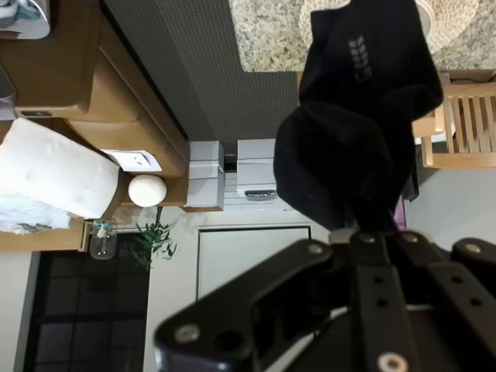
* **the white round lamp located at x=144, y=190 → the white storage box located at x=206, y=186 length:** 60.7 cm.
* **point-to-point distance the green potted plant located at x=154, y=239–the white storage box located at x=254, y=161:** 121.7 cm.
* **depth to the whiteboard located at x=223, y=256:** 402.4 cm.
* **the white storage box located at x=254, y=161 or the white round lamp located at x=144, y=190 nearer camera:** The white round lamp.
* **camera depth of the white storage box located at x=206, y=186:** 364.8 cm.
